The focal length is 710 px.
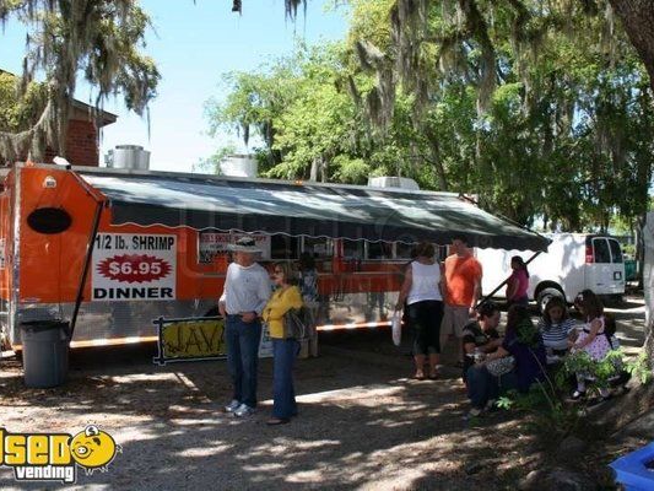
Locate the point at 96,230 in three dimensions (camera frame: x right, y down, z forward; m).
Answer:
(-2.56, -0.17, 7.91)

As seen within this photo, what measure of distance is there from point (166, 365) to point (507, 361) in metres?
4.96

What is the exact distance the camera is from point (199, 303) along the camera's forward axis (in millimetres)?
9844

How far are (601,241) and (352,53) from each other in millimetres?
7664

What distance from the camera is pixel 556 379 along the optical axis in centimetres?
588

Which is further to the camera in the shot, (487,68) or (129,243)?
(487,68)

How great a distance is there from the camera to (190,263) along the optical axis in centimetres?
981

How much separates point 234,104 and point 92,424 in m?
25.8

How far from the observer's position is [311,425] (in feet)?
21.3

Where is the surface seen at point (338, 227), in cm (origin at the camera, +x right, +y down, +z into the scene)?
(13, -22, 864)

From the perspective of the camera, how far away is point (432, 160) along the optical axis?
19.7 m

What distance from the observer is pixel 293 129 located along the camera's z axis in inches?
915

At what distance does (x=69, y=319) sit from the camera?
8.82 m

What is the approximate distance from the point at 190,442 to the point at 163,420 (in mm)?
835

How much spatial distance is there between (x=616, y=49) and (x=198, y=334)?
946 centimetres

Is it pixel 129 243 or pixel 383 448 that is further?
pixel 129 243

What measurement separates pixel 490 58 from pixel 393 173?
353 inches

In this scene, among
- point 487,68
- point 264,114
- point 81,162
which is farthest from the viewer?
point 264,114

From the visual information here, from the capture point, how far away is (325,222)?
28.1 feet

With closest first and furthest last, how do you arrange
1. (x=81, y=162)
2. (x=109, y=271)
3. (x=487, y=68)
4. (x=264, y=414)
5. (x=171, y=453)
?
(x=171, y=453) → (x=264, y=414) → (x=109, y=271) → (x=487, y=68) → (x=81, y=162)

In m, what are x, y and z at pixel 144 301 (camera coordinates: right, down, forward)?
(-2.41, 0.74, 9.38)

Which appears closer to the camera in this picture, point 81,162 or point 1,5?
point 1,5

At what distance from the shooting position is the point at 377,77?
49.7 ft
